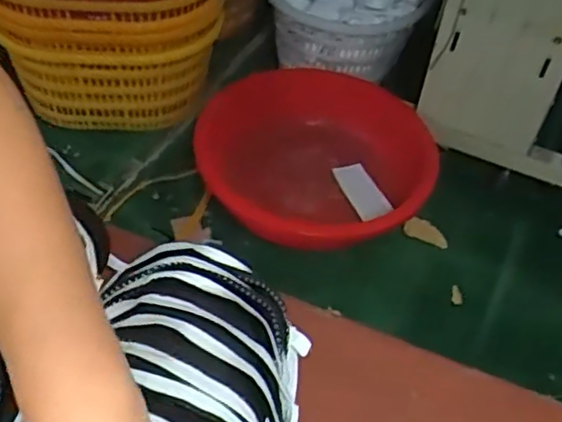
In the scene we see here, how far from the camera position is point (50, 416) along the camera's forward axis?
31.8cm

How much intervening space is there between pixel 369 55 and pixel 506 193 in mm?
455

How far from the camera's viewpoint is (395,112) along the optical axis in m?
1.580

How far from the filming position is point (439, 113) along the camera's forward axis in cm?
151.4

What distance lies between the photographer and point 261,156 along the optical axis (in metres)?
1.632

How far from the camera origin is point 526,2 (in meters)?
1.244

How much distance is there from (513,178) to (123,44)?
0.936 m

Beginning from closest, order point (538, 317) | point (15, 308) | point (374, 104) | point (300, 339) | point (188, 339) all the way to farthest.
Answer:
point (15, 308) < point (188, 339) < point (300, 339) < point (538, 317) < point (374, 104)

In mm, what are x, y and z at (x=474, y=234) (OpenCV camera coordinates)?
(430, 53, 1476)

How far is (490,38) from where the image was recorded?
1.333 metres

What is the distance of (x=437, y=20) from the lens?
138.8 centimetres

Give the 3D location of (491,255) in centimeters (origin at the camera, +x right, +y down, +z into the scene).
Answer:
(45.9, 9.8, 145.2)

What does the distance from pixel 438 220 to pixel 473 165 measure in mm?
157

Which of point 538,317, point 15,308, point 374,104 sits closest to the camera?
point 15,308

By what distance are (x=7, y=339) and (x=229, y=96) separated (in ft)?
4.451

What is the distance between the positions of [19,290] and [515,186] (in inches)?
53.55

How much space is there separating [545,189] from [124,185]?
100.1cm

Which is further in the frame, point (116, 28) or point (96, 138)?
point (96, 138)

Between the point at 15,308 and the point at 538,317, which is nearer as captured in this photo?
the point at 15,308

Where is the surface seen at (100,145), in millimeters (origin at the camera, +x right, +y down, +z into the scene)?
(-465, -170, 1676)

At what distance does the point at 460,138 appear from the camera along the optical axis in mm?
1514

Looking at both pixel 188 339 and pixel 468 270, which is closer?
pixel 188 339

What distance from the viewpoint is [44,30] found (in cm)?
148.7
